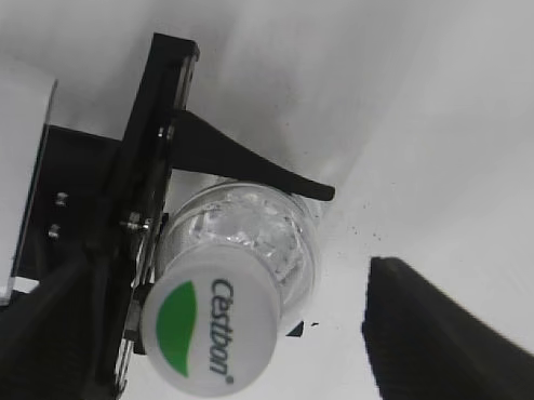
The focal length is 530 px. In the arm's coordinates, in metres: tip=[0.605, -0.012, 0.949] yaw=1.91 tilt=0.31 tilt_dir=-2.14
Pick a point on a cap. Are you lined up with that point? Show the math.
Cap: pixel (210, 329)
Spot straight below the gripper: (230, 300)
Gap right in the image ≈ -0.003 m
Gap up in the image ≈ -0.002 m
Image right, in the arm's axes = (cos(yaw), sin(yaw)) = (cos(1.91), sin(1.91)) = (-0.333, 0.943)
Image up, in the arm's axes = (-sin(yaw), cos(yaw)) = (-0.943, -0.333)
Move = gap right * image right + gap up * image up = -0.003 * (-0.333, 0.943) + (-0.002) * (-0.943, -0.333) = (0.003, -0.002) m
Target = tip + move = (0.605, -0.012) + (0.003, -0.002) = (0.608, -0.014) m
Distance to move = sqrt(0.003^2 + (-0.002)^2) = 0.004 m
Lined up (within 0.02 m)? 0.004 < 0.02, so yes
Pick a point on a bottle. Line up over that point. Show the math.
Bottle: pixel (250, 236)
Spot straight below the gripper: (230, 300)
Gap right in the image ≈ -0.006 m (measured parallel to the ground, though from here the point appears right of the landing spot)
Gap up in the image ≈ -0.004 m
Image right, in the arm's axes = (cos(yaw), sin(yaw)) = (cos(1.91), sin(1.91)) = (-0.333, 0.943)
Image up, in the arm's axes = (-sin(yaw), cos(yaw)) = (-0.943, -0.333)
Move = gap right * image right + gap up * image up = -0.006 * (-0.333, 0.943) + (-0.004) * (-0.943, -0.333) = (0.006, -0.004) m
Target = tip + move = (0.605, -0.012) + (0.006, -0.004) = (0.611, -0.016) m
Distance to move = sqrt(0.006^2 + (-0.004)^2) = 0.007 m
Lined up before moving (within 0.02 m)? 0.007 < 0.02, so yes
